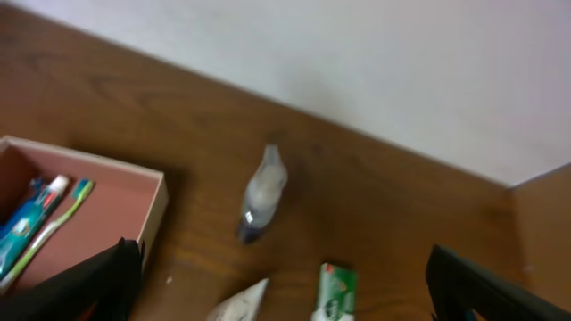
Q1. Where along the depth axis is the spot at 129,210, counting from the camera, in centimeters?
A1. 42 centimeters

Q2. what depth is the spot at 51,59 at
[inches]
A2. 20 inches

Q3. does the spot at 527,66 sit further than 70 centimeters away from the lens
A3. No

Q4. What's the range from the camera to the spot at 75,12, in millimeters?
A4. 533 millimeters

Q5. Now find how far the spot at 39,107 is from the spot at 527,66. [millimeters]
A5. 756 millimeters

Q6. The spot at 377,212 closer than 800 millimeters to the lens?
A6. Yes

